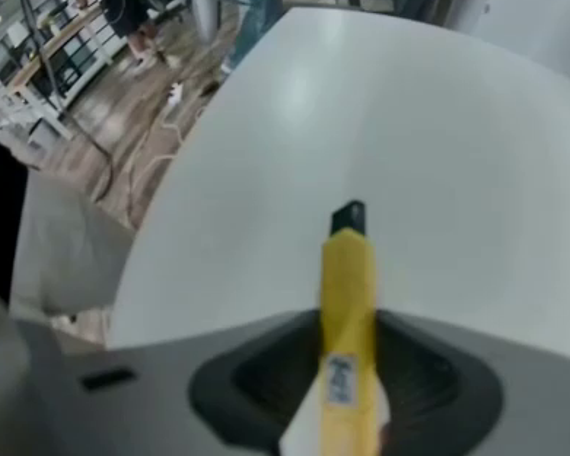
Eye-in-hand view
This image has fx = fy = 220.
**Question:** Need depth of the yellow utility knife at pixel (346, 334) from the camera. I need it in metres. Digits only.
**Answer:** 0.10

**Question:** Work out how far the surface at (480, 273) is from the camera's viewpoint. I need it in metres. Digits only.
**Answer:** 0.10

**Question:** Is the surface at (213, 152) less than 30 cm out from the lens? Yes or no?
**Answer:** Yes

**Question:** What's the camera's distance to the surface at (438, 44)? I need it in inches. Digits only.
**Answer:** 7

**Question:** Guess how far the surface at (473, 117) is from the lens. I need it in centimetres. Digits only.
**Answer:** 14

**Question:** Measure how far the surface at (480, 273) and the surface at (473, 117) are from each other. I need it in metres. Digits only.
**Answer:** 0.15

